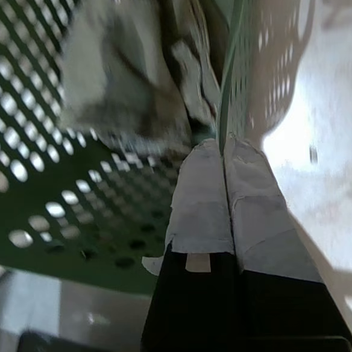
Which lies at the greater depth: the surface at <320, 248> or the clothes @ <128, 67>?

the surface at <320, 248>

Which lies at the greater depth: the surface at <265, 77> or the surface at <142, 214>?

the surface at <265, 77>

Which lies at the greater depth: the surface at <100, 143> or the surface at <27, 333>?

the surface at <100, 143>

